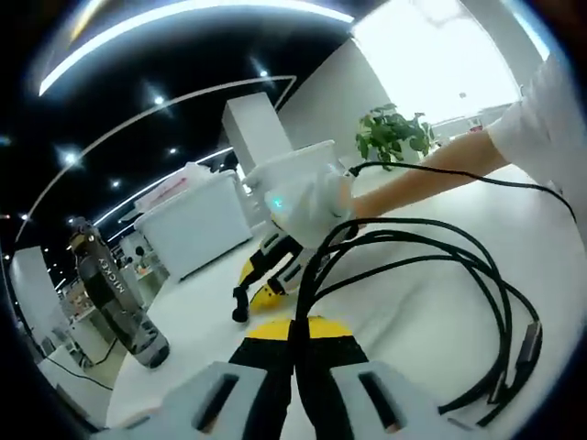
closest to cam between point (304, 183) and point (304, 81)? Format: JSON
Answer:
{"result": "point (304, 183)"}
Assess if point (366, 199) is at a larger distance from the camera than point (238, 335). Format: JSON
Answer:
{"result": true}
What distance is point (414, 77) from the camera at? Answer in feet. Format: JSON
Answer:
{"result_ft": 5.1}
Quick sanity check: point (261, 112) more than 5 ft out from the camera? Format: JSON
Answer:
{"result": true}
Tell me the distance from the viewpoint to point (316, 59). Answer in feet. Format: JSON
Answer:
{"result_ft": 8.3}
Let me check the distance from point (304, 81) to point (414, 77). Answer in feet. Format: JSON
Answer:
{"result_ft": 7.5}
